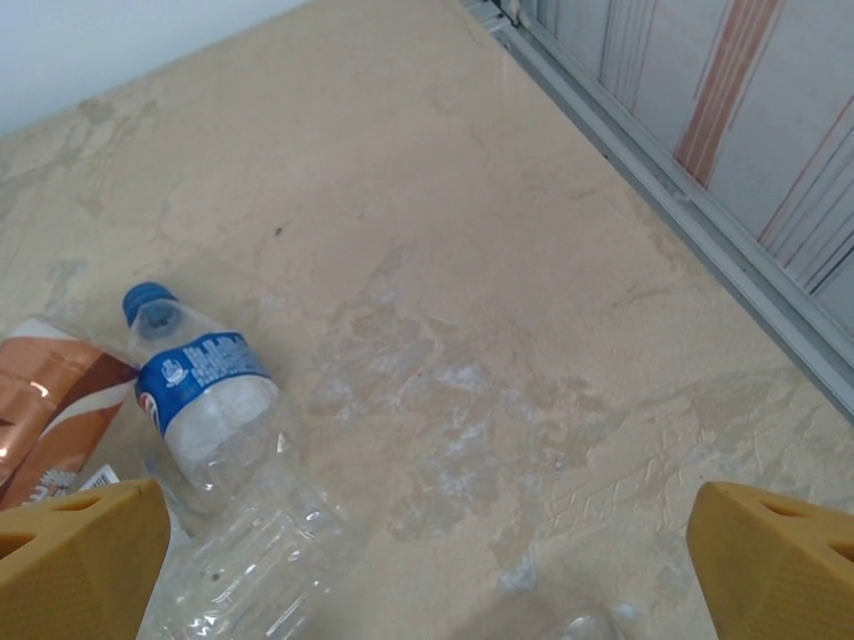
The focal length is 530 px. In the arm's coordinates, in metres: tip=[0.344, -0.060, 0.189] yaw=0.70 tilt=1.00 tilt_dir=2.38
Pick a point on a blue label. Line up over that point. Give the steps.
Blue label: pixel (176, 376)
Where the gripper would land: (489, 575)
Gap right in the picture ≈ -0.152 m
Gap up in the picture ≈ 0.089 m
Picture right, in the arm's axes = (cos(yaw), sin(yaw)) = (cos(0.70), sin(0.70)) = (0.765, 0.644)
Picture up, in the arm's axes = (-sin(yaw), cos(yaw)) = (-0.644, 0.765)
Move = gap right × picture right + gap up × picture up = -0.152 × (0.765, 0.644) + 0.089 × (-0.644, 0.765) = (-0.174, -0.030) m
New position = tip + move = (0.344, -0.060) + (-0.174, -0.030) = (0.170, -0.090) m
Length of the move = √((-0.174)² + (-0.030)²) = 0.177 m
Lined up already (within 0.02 m)? 0.177 ≥ 0.02, so no
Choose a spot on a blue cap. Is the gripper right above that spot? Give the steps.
Blue cap: pixel (147, 292)
Where the gripper would land: (489, 575)
Gap right in the picture ≈ -0.197 m
Gap up in the picture ≈ 0.153 m
Picture right, in the arm's axes = (cos(yaw), sin(yaw)) = (cos(0.70), sin(0.70)) = (0.765, 0.644)
Picture up, in the arm's axes = (-sin(yaw), cos(yaw)) = (-0.644, 0.765)
Move = gap right × picture right + gap up × picture up = -0.197 × (0.765, 0.644) + 0.153 × (-0.644, 0.765) = (-0.249, -0.010) m
New position = tip + move = (0.344, -0.060) + (-0.249, -0.010) = (0.095, -0.070) m
Length of the move = √((-0.249)² + (-0.010)²) = 0.249 m
Lined up (within 0.02 m)? 0.249 ≥ 0.02, so no
